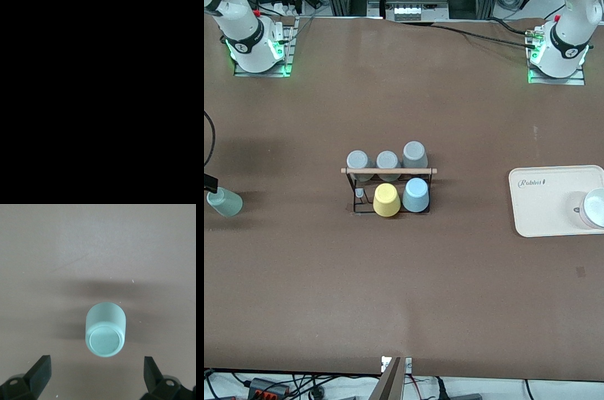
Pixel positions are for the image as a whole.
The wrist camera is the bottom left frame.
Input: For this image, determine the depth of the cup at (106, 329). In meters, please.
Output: about 0.217 m
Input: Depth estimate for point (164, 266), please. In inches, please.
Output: about 10.7 in
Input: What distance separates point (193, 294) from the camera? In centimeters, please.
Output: about 28.0 cm
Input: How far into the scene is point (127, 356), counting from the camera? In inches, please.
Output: about 12.5 in
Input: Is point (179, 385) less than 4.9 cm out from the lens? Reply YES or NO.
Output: NO
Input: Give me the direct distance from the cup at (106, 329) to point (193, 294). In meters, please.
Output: about 0.184 m
